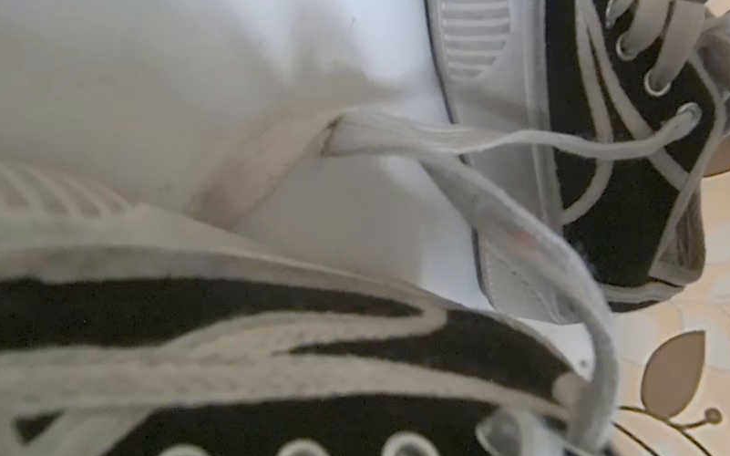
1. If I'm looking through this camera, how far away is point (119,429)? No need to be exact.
7 centimetres
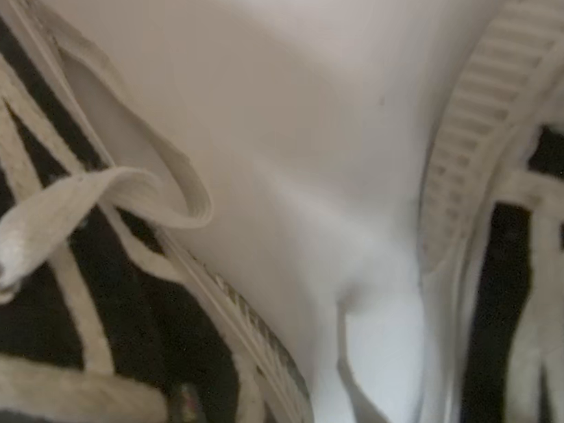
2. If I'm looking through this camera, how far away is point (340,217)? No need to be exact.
17 centimetres
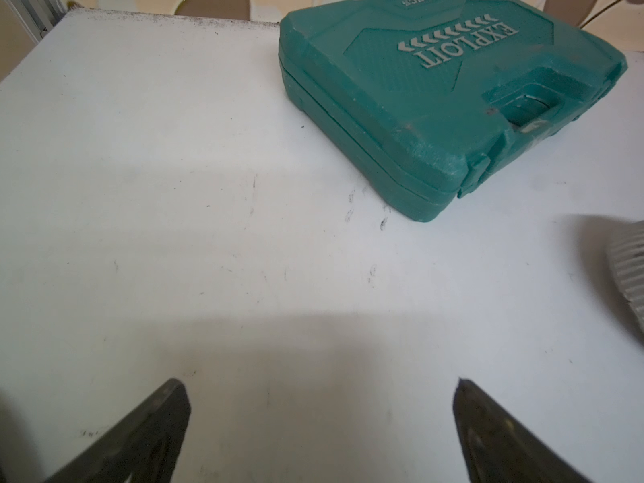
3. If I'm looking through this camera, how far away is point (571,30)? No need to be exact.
24 centimetres
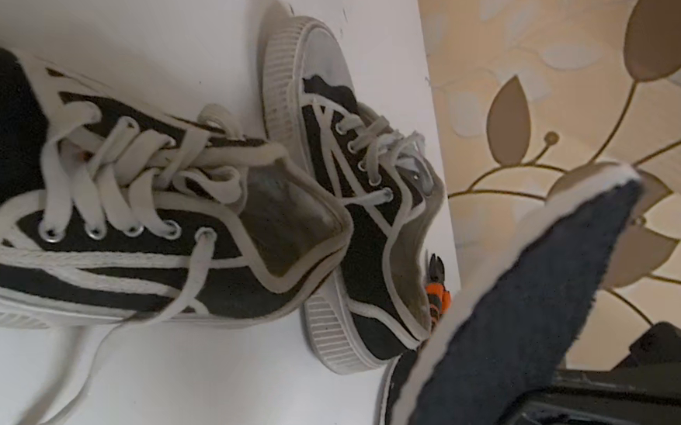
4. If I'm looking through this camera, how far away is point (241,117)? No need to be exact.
35 centimetres
